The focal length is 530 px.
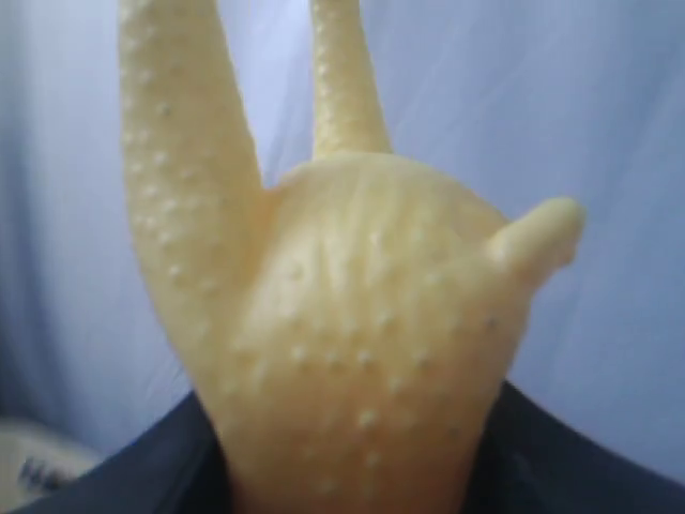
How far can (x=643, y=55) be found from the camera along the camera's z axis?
517mm

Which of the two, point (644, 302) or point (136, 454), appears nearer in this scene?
point (136, 454)

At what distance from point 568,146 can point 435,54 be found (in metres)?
0.170

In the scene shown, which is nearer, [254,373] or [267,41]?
[254,373]

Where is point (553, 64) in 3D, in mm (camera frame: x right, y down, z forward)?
(217, -173, 544)

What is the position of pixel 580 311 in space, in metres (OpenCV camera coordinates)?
(0.255, 0.082, 0.566)

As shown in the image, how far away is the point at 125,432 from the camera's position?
2.604 ft

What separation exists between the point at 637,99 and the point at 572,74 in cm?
6.6

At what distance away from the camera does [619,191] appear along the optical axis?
0.542 metres

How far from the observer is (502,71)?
558mm

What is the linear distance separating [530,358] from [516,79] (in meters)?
0.302

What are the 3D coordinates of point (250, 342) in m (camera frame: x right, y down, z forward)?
(-0.013, 0.015, 0.075)

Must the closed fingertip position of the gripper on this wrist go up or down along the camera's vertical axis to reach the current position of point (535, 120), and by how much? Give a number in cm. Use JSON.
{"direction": "up", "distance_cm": 15.3}

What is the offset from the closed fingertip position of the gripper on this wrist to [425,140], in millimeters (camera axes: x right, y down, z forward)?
(93, -138, 471)

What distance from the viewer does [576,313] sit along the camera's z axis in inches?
22.35

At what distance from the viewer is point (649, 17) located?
511 millimetres

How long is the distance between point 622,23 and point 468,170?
0.658ft

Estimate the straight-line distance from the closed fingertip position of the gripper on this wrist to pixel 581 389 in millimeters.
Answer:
540

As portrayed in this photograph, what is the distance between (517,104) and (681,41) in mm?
155

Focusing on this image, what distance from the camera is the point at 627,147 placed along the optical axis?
21.03 inches

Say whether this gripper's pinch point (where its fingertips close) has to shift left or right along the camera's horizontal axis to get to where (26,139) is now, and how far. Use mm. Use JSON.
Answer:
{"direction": "left", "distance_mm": 440}

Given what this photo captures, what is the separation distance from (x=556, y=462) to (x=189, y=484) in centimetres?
4.8

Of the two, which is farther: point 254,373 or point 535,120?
point 535,120

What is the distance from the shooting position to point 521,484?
0.225 ft

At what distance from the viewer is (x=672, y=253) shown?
1.754 feet
